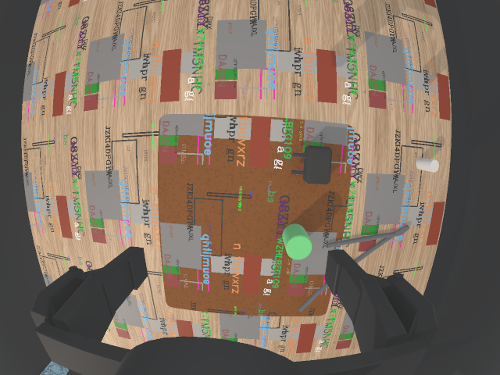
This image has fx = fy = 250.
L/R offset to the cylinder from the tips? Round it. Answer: For the cylinder: 6 cm to the right.
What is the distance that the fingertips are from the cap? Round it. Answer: 26 cm in a straight line.
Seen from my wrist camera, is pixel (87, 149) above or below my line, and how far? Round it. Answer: Jog 7 cm up.
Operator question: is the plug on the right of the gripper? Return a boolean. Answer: true
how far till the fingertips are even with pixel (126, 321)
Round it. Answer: Approximately 15 cm.
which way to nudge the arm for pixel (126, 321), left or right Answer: left
